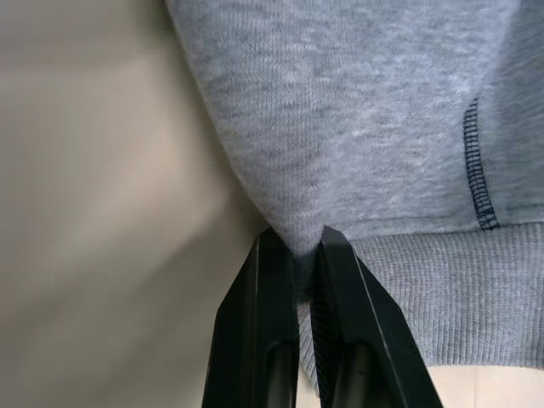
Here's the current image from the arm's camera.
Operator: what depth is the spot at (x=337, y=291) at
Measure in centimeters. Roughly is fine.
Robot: about 6 cm
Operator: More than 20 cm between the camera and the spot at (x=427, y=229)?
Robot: no
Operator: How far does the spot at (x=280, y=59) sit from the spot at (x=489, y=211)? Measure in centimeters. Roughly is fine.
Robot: about 9 cm
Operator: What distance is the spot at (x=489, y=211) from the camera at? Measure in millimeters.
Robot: about 109 mm
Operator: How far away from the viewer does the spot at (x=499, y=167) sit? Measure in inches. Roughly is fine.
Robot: about 4 in
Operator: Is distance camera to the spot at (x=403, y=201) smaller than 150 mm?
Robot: yes
